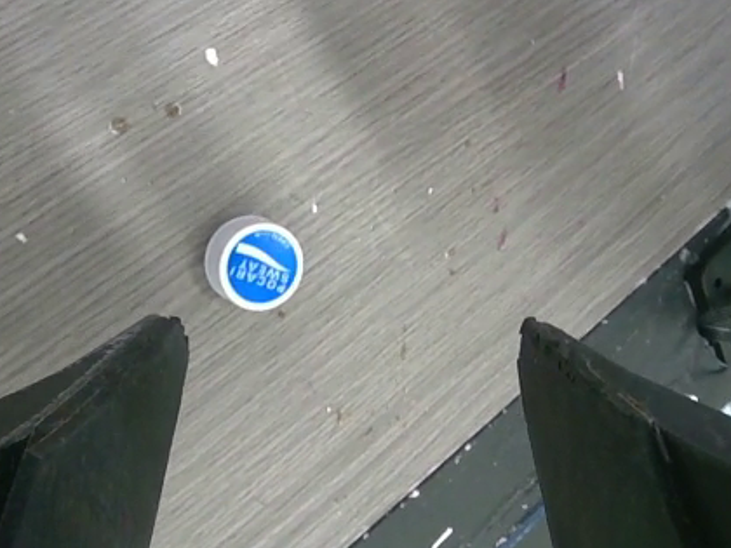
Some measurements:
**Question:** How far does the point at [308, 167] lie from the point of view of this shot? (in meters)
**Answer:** Roughly 0.240 meters

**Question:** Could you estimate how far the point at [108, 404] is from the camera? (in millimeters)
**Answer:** Roughly 104 millimeters

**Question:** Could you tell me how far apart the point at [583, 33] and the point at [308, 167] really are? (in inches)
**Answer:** Roughly 5.5 inches

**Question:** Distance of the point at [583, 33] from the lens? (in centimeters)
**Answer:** Roughly 28.7 centimeters

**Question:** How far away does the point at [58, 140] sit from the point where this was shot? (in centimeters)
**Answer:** Roughly 20.0 centimeters

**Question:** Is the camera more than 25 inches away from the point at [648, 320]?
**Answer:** No

